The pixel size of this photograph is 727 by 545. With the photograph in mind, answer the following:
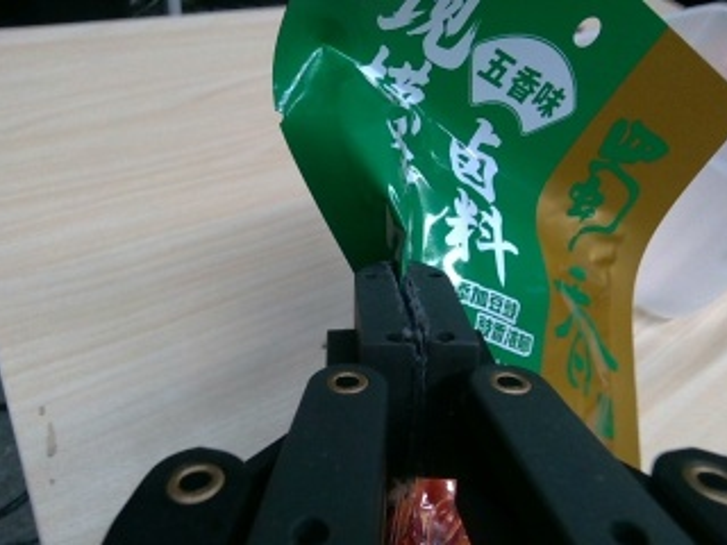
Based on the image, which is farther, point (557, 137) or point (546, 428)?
point (557, 137)

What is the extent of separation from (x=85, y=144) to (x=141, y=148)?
0.031 m

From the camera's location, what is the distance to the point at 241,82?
13.36 inches

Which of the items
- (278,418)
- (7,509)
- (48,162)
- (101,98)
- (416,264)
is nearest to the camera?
(416,264)

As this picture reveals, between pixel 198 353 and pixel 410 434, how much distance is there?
0.150m

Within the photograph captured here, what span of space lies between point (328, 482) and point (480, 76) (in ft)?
0.404

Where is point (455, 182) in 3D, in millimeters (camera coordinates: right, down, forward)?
(26, -26, 141)

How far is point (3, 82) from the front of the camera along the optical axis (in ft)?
0.963

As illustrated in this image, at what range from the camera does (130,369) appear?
0.199 m

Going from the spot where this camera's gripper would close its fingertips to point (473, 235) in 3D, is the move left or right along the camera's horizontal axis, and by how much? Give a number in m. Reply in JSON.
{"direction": "right", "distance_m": 0.024}

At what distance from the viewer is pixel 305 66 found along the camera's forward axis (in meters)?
0.121

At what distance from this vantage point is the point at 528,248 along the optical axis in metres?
0.153

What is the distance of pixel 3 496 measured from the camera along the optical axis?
811mm

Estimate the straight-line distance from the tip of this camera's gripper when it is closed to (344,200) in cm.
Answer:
3.3

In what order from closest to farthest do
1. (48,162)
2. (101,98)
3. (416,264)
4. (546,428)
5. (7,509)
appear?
1. (546,428)
2. (416,264)
3. (48,162)
4. (101,98)
5. (7,509)

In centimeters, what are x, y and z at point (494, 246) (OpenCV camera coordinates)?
(3.8, -0.8, 14.5)

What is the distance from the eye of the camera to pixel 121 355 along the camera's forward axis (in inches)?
7.94

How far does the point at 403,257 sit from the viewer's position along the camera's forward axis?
0.389ft

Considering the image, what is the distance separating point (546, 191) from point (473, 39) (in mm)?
51

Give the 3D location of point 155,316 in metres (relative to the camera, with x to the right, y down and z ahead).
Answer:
(-0.092, 0.020, 0.216)

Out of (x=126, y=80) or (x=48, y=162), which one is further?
(x=126, y=80)

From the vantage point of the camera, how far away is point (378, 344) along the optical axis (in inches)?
3.10

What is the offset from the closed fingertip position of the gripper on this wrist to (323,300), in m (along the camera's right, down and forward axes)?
(-0.027, 0.006, 0.124)

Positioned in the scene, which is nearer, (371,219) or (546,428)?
(546,428)

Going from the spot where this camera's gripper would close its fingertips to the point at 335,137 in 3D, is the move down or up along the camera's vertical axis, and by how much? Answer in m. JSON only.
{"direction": "up", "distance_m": 0.041}

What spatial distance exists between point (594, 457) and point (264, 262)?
20.6 centimetres
